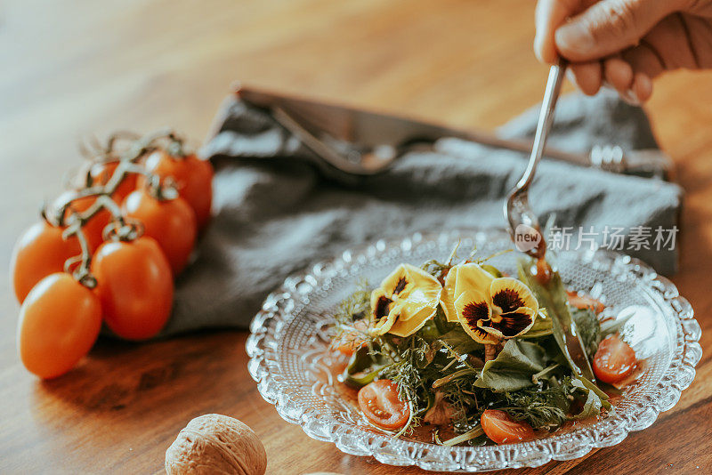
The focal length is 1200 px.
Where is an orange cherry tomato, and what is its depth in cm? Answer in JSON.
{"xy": [57, 325], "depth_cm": 56.5}
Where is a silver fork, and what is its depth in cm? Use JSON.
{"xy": [531, 225], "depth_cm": 58.4}
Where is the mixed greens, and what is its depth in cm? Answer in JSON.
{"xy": [466, 351], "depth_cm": 52.2}
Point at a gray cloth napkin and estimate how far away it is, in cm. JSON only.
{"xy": [398, 201], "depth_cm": 72.4}
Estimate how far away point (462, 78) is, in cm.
88.1
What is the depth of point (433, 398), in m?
0.520
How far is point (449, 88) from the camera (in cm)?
86.6
